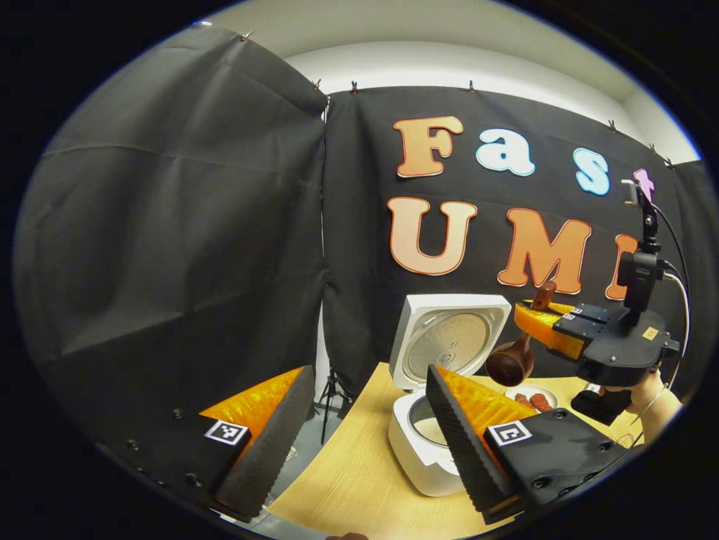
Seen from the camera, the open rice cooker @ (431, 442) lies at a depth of 0.30 metres.
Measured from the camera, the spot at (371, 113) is 0.82 metres away.
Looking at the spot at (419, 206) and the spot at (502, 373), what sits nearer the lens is the spot at (502, 373).
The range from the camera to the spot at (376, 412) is 0.55 metres.
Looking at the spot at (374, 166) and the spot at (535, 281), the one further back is the spot at (374, 166).
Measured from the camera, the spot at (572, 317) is 0.14 metres away.
